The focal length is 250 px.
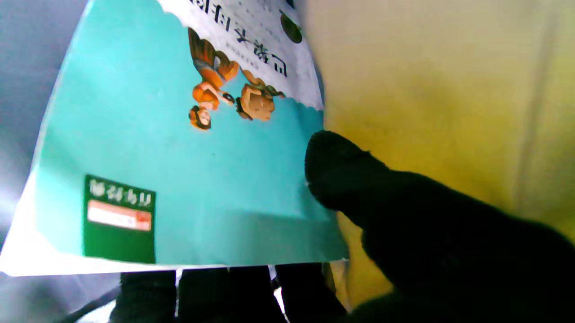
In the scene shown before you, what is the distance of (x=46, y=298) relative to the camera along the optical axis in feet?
0.39

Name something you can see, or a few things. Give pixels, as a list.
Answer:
- teal book (180,156)

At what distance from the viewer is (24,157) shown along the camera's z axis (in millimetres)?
112

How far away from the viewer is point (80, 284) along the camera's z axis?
130mm

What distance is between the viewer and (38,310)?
11.7 centimetres

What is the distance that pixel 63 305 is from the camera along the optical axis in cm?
12.5
